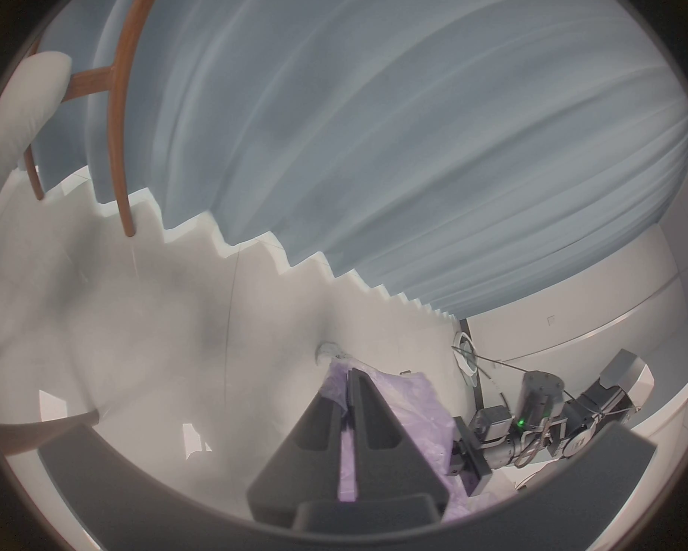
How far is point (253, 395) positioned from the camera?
0.406 meters

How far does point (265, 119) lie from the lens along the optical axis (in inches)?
10.52

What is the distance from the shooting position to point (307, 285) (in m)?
0.671

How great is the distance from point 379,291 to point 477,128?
0.812 meters

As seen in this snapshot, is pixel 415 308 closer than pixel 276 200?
No

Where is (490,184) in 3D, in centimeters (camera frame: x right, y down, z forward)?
(37.2, -23.0, 38.5)

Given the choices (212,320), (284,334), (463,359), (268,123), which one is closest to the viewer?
(268,123)

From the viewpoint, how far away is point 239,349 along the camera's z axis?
0.431 metres

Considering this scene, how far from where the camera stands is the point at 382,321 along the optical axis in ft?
2.957

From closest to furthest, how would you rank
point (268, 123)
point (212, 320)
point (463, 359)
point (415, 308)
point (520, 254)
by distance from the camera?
point (268, 123), point (212, 320), point (520, 254), point (415, 308), point (463, 359)

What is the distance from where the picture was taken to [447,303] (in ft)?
4.210

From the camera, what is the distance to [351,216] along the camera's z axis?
0.431 m

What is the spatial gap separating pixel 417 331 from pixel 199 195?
1232 millimetres

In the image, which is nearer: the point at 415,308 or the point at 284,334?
the point at 284,334

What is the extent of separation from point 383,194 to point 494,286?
113.8 centimetres

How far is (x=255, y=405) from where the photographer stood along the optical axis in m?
0.398

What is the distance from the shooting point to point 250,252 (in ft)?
1.809

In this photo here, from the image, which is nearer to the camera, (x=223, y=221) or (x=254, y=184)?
(x=254, y=184)

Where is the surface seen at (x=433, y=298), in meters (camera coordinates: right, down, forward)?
(0.575, 0.146, 1.163)

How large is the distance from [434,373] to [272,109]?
1451 mm

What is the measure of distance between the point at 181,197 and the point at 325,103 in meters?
0.342

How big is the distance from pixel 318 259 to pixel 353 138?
0.481 meters

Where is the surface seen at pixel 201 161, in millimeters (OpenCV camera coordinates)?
(-267, -212, 273)
